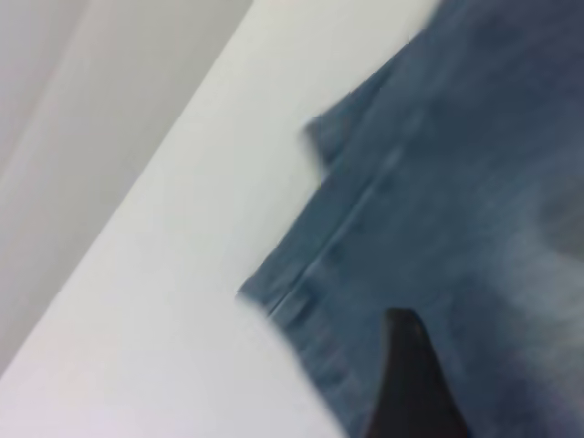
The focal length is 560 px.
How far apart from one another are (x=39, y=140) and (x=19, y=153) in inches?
0.64

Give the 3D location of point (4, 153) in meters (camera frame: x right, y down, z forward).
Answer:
(-0.171, -0.042, 0.329)

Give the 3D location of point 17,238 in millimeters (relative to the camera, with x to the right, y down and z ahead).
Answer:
(-166, 8, 335)

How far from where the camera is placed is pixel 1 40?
0.955ft

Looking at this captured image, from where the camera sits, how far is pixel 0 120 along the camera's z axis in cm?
32.0

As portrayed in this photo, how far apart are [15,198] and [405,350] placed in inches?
11.73

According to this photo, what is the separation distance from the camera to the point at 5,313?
13.01 inches

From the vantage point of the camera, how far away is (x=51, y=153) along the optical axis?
0.325 meters

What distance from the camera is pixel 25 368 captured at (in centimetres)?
32.0

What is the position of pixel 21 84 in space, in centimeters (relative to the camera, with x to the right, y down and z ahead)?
(-15.1, -7.7, 30.9)

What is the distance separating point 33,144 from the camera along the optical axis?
0.326 metres

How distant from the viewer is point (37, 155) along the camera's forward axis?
0.327 meters

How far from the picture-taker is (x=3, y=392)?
324mm

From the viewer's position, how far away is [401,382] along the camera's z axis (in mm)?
93
